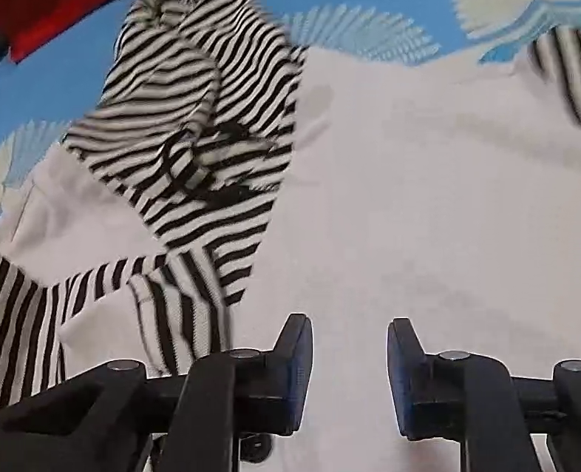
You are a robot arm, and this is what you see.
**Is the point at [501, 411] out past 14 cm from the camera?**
no

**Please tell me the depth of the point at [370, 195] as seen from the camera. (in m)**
about 0.329 m

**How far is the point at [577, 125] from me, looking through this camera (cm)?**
about 29.5 cm

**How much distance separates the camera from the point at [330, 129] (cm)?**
about 37.7 cm

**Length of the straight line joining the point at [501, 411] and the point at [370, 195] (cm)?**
about 26.0 cm

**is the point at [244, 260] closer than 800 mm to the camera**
yes

